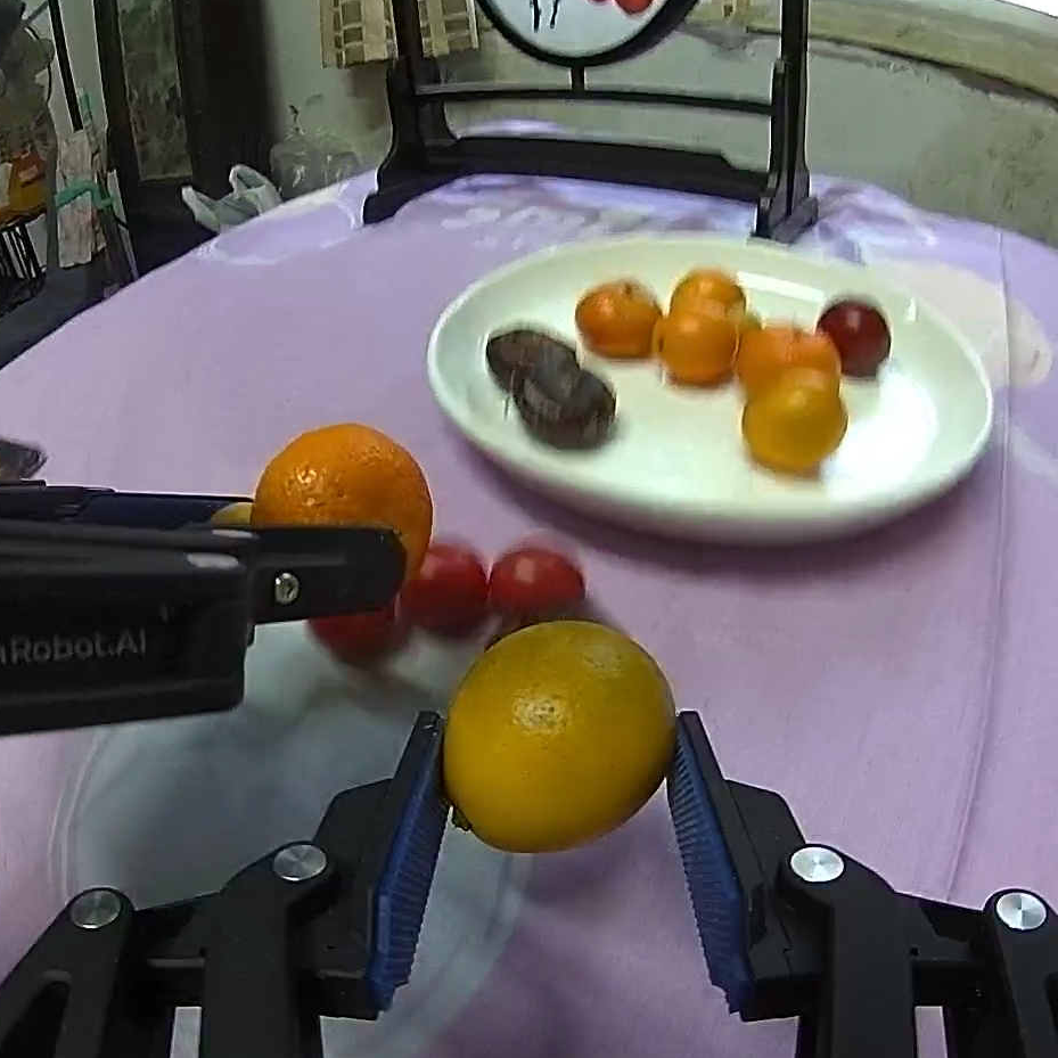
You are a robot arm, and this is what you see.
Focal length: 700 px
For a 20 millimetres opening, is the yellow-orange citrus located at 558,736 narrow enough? No
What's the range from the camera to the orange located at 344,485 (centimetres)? About 15.0 centimetres
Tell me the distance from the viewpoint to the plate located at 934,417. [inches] About 11.1 inches
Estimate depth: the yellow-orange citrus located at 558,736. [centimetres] About 10.2 centimetres
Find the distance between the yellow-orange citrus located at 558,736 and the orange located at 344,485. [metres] About 0.080 metres
